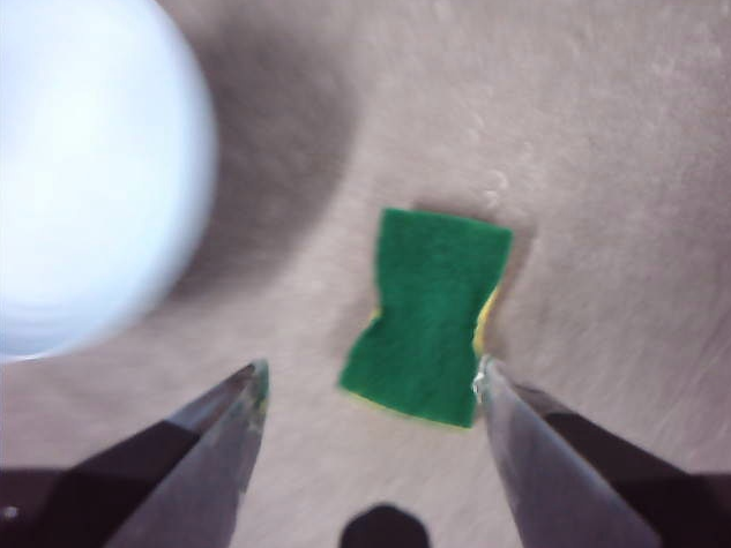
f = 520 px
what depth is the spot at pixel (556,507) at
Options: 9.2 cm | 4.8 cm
9.2 cm
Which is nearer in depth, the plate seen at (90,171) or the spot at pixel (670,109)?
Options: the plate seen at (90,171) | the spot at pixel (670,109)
the spot at pixel (670,109)
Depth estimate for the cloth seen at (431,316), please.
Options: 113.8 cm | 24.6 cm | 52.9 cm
24.6 cm
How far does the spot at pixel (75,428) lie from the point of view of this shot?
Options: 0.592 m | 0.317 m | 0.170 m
0.317 m
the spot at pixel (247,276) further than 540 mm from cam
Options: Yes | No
No
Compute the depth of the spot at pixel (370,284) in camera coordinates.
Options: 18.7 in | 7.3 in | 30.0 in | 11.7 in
11.7 in
